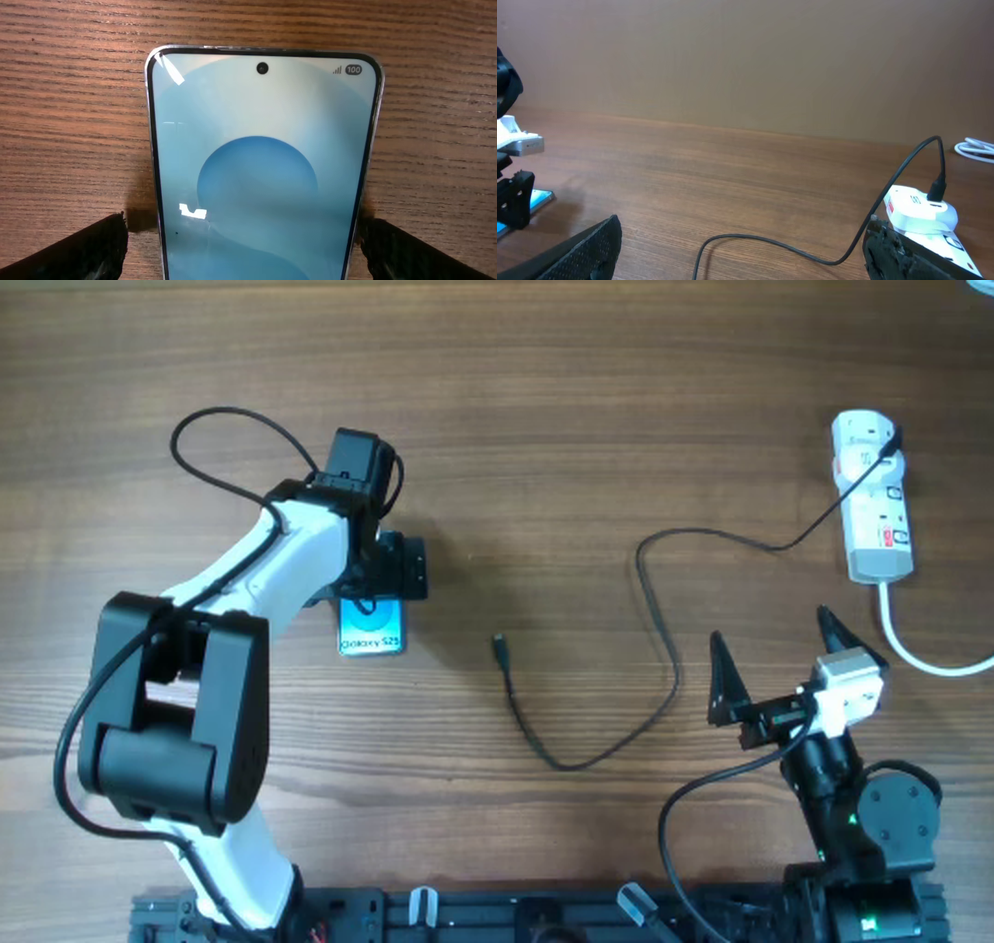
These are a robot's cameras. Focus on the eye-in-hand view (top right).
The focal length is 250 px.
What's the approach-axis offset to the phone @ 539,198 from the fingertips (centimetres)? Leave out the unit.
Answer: 23.8
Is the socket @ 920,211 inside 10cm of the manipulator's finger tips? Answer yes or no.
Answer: no
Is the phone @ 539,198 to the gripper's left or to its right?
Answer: left
